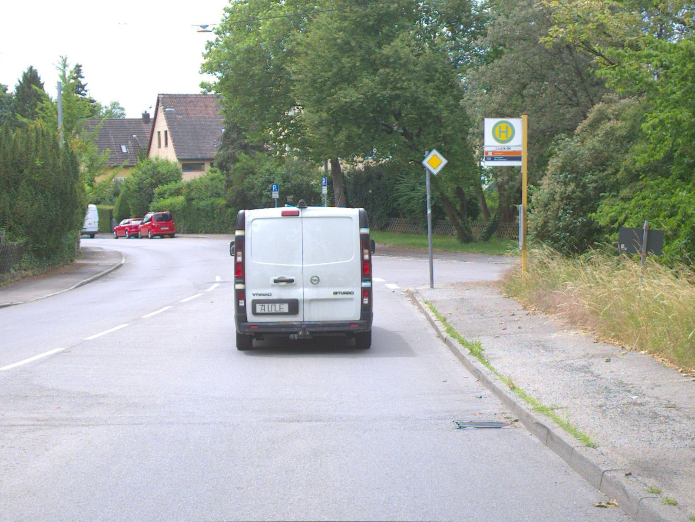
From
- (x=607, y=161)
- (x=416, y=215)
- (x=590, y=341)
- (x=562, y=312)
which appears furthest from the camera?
(x=416, y=215)

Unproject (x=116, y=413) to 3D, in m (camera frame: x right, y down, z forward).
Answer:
(-2.04, 1.34, 13.11)

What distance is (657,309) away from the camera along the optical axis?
16.9 m

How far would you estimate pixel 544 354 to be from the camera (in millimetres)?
17196

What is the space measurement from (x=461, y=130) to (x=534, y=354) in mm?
39148

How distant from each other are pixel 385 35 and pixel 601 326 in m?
38.3

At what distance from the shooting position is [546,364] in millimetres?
16180

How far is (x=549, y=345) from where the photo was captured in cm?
1860

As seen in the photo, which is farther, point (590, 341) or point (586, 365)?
point (590, 341)

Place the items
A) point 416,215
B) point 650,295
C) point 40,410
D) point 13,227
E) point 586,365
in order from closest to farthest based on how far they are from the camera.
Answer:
1. point 40,410
2. point 586,365
3. point 650,295
4. point 13,227
5. point 416,215

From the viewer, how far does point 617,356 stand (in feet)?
53.9

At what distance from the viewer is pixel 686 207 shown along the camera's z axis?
21426 mm

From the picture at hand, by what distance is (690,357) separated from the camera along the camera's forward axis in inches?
589

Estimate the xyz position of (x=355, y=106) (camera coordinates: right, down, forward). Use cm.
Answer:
(34, -594, 5762)

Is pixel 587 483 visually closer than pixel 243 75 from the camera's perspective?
Yes

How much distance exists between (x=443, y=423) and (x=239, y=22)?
63543 millimetres

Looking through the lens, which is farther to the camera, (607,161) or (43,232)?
(43,232)

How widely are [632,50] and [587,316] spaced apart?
610 centimetres

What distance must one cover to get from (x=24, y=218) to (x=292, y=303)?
2713 centimetres

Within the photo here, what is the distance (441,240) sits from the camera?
61348mm

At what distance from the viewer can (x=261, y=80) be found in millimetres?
72965

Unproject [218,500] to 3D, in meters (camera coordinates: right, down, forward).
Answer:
(-0.77, 1.41, 8.83)

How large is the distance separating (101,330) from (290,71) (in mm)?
48607
